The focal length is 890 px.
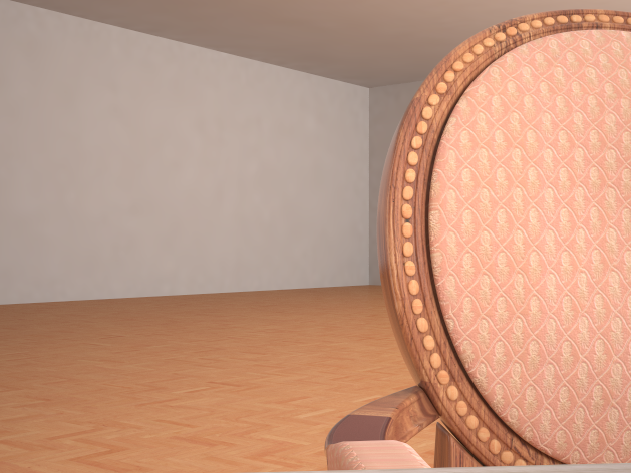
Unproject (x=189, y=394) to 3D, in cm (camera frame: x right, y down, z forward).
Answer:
(-63, 79, 441)

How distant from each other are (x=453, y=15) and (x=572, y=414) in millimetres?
12419

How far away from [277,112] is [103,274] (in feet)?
15.6

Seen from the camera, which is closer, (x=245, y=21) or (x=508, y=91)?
(x=508, y=91)

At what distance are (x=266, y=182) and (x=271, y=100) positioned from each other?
1470mm

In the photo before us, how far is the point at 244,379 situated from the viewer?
4933 millimetres

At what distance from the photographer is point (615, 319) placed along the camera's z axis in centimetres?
67

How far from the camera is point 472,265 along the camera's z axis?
0.66 meters

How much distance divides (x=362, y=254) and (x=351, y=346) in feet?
37.2

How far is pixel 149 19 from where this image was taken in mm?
12714

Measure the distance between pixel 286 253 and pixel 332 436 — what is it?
611 inches

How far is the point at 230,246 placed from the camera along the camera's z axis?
49.0ft

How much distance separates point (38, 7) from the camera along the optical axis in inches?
475

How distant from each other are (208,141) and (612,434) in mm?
14115

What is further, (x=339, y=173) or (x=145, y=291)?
(x=339, y=173)

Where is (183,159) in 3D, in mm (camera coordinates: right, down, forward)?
(-2101, -1216, 14113)

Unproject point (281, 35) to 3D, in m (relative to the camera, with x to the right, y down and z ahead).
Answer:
(-0.52, -3.08, 13.68)

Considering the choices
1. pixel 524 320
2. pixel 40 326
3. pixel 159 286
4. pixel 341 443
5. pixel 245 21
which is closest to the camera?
pixel 341 443

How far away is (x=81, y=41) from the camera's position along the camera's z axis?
12604mm

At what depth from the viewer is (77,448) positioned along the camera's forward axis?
321 cm

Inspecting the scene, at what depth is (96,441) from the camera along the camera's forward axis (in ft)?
10.9

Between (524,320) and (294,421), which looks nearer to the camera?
(524,320)

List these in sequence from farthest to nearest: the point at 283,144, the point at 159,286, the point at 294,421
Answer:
1. the point at 283,144
2. the point at 159,286
3. the point at 294,421
